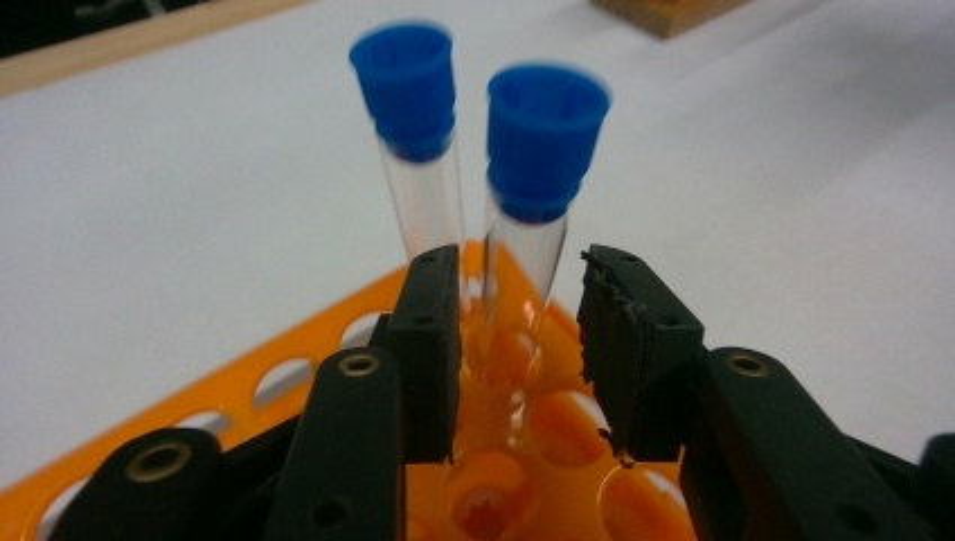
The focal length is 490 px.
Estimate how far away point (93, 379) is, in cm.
17.0
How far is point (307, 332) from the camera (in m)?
0.12
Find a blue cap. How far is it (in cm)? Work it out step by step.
Position in the image: (532, 140)
Opposite edges: (544, 222), (550, 67)
Size in the image = √((550 − 544)² + (222 − 67)²) = 155 px
Physical size ≈ 2.2 cm
Distance from the camera = focal length × physical size ÷ size in the image = 490 × 2.2 ÷ 155 = 7.0 cm
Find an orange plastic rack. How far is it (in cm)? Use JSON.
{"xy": [534, 483], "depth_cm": 10.1}
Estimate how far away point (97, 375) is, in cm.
17.1
